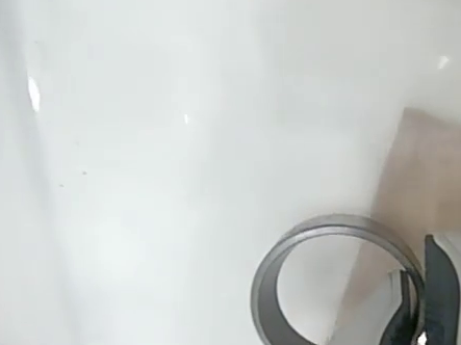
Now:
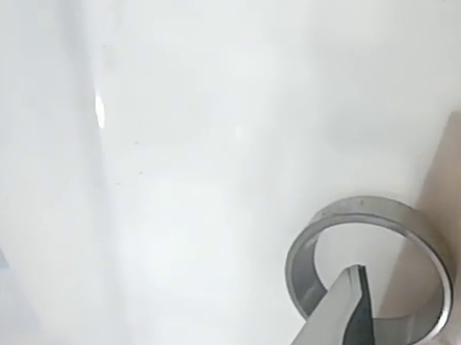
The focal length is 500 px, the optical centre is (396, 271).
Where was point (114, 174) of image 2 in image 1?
[58, 175]
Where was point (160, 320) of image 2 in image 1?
[116, 323]
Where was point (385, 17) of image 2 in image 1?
[334, 12]
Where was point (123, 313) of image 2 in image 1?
[76, 316]
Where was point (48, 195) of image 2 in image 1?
out of view
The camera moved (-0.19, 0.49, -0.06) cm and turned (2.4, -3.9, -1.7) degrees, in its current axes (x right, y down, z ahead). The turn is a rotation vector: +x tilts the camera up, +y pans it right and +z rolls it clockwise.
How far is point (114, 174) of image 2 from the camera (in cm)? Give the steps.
In image 1: (58, 175)
Lens distortion: too large to triangulate
Estimated depth ≈ 14.5 cm
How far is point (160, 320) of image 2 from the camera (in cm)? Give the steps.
In image 1: (116, 323)
Lens distortion: too large to triangulate
Estimated depth ≈ 17.7 cm
